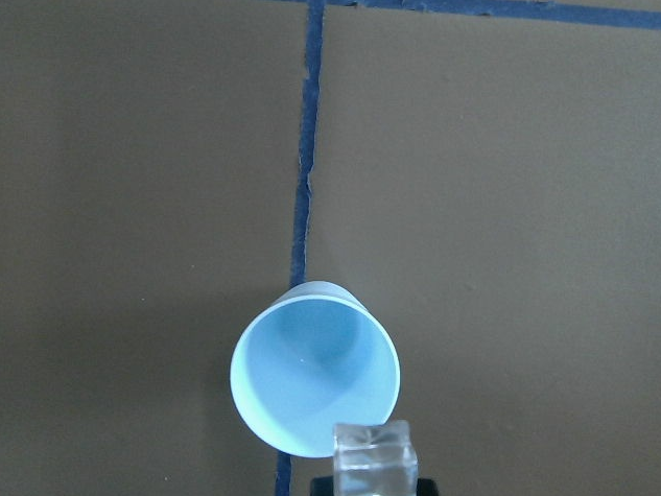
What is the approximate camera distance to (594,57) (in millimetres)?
279

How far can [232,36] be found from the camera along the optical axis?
0.277 meters

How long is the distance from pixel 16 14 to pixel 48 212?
11.4 centimetres

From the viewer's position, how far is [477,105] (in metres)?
0.283

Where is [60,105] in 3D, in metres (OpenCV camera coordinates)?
(-0.158, -0.083, 0.282)

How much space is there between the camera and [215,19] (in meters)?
0.276

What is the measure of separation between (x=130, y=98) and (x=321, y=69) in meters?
0.113

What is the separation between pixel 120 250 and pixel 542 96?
10.53 inches

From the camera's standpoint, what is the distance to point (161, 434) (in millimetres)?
310

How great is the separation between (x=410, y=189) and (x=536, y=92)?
3.60 inches

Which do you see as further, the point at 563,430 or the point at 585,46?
the point at 563,430

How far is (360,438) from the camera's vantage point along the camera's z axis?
14.6cm

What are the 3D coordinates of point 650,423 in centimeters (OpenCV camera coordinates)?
(20.6, 11.3, 30.9)

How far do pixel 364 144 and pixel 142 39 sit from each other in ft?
0.464

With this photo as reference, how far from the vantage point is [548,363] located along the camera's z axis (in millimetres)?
304

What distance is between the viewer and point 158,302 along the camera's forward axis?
298 mm

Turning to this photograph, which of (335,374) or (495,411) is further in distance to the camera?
(495,411)

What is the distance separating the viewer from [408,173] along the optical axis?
288 millimetres

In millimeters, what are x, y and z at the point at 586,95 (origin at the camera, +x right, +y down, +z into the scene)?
(150, -89, 282)
